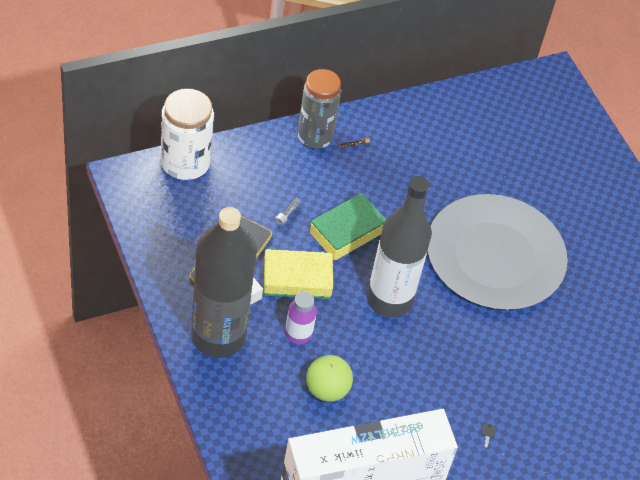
Please report the distance between the lens and the sponge seen at x=347, y=226.
Roughly 8.1 feet.
i need the depth for point x=501, y=143
The depth is 8.7 feet.
How much distance separates the camera from the bottle seen at x=301, y=318?
Depth: 7.6 feet.
How far is the bottle seen at x=301, y=318 from point x=227, y=320?
That's roughly 0.4 feet.
